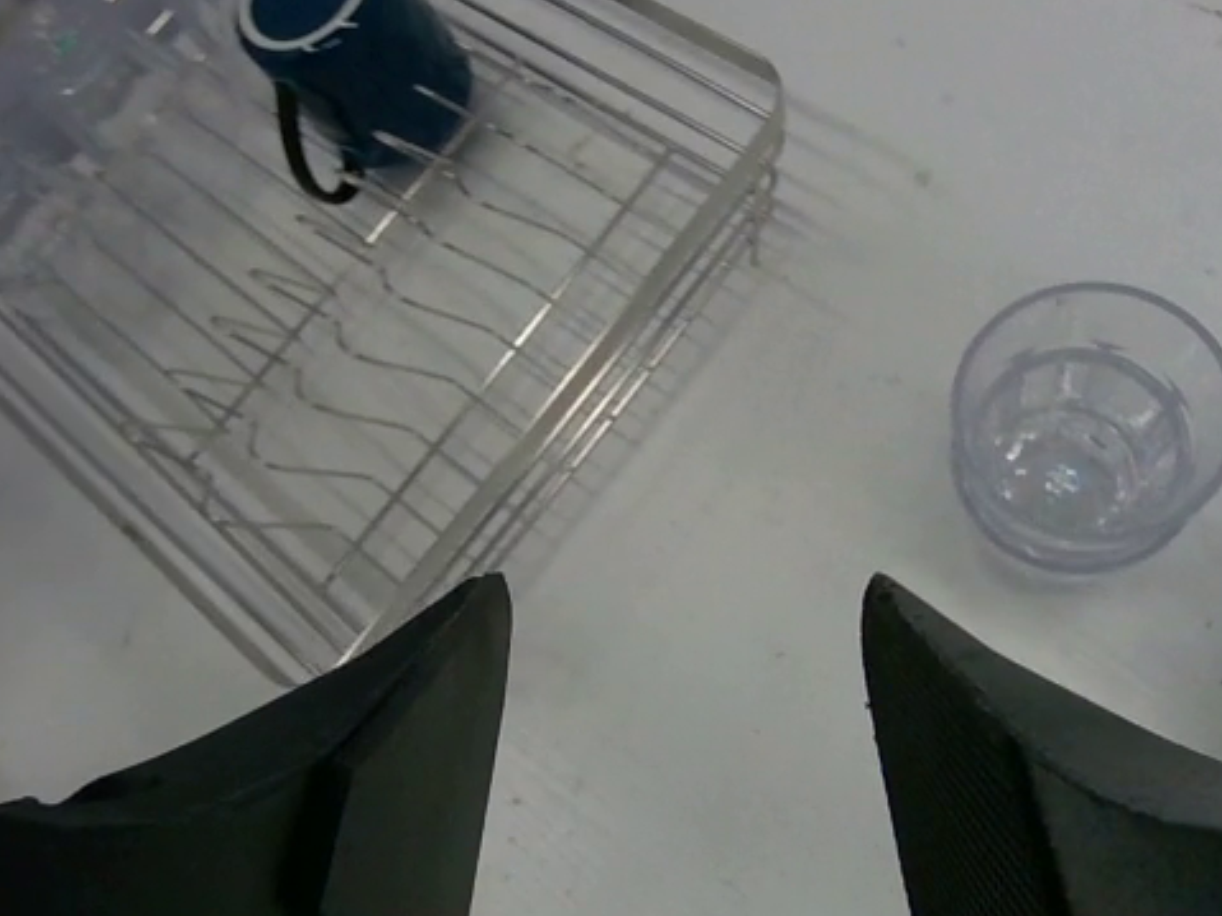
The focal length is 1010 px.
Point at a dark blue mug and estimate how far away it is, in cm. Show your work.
Pixel: (353, 49)
Edge pixels: (275, 94), (432, 9)
Size in the image = sqrt((432 - 275)**2 + (94 - 9)**2) = 179 px
Physical size ~ 8.5 cm
Depth = focal length * physical size / size in the image = 1010 * 8.5 / 179 = 48.0 cm
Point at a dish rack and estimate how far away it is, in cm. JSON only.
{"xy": [325, 406], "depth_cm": 52.2}
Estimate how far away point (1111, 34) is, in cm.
48.6
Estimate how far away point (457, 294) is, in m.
0.526
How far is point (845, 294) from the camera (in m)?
0.476
